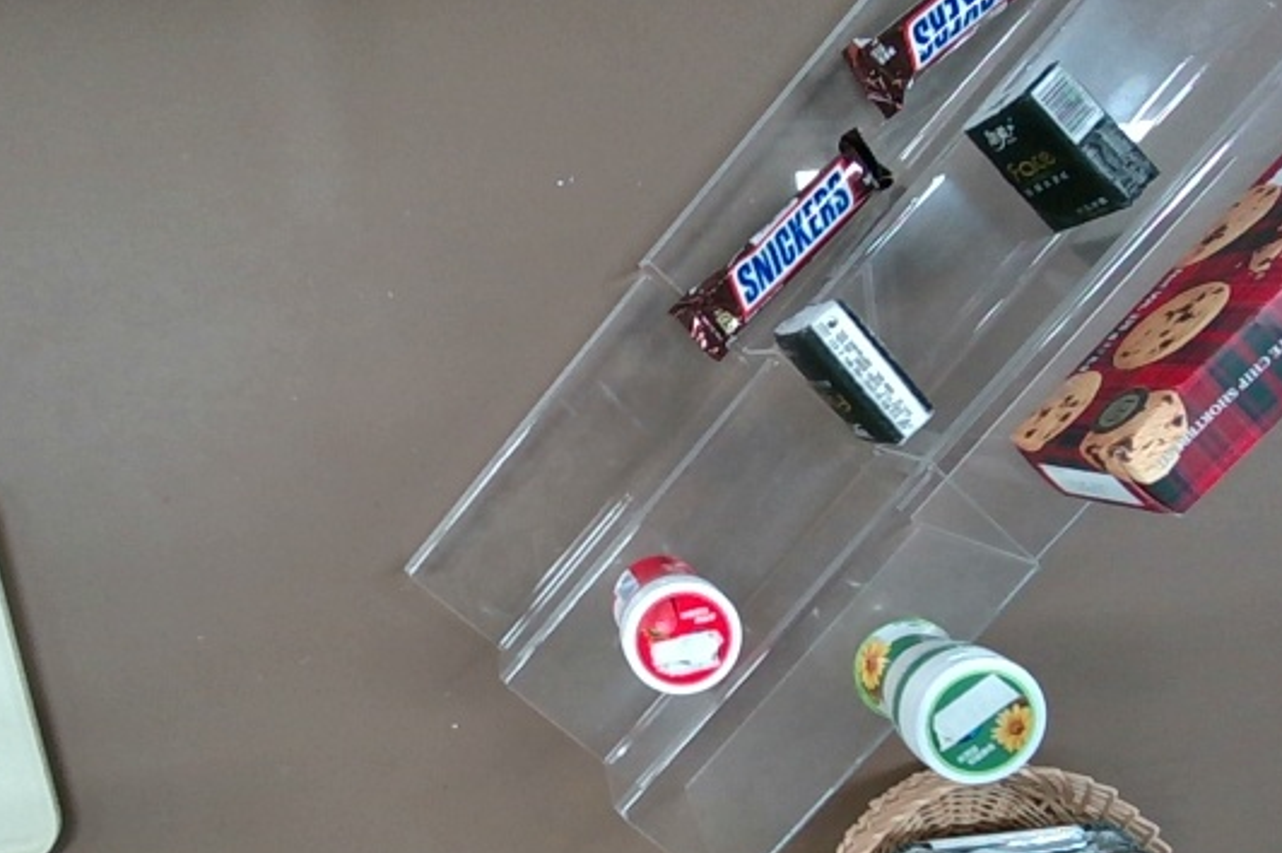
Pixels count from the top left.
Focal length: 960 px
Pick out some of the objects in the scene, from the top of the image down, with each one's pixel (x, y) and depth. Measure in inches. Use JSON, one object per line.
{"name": "chocolate candy bar", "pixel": [731, 297], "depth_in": 19.8}
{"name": "chocolate candy bar", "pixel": [851, 372], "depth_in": 16.8}
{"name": "white green plastic jar", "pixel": [972, 714], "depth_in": 14.8}

